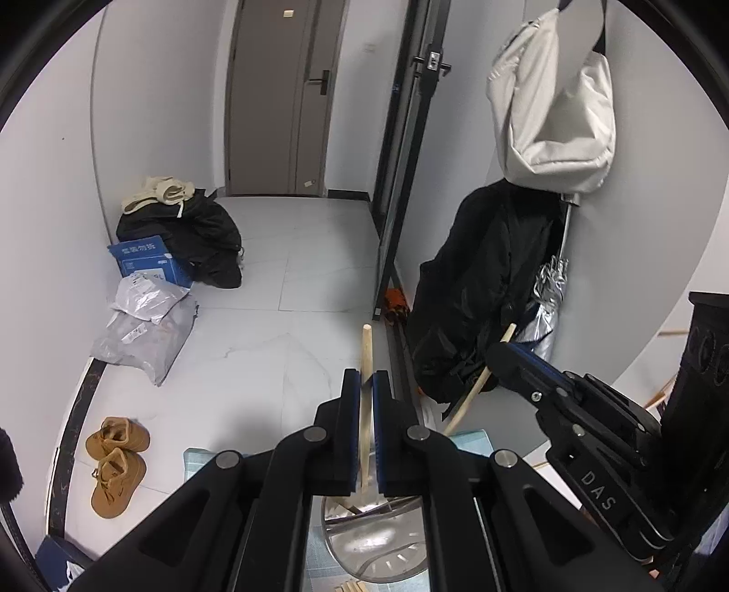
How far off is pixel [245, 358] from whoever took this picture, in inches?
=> 36.6 in.
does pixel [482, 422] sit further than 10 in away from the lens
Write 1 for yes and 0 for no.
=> 1
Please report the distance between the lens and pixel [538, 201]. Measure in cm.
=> 33.7 cm.
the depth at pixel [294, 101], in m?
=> 1.638 m.
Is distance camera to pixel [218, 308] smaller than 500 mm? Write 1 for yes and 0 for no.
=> 0
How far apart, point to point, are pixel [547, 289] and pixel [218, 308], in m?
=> 1.156 m.
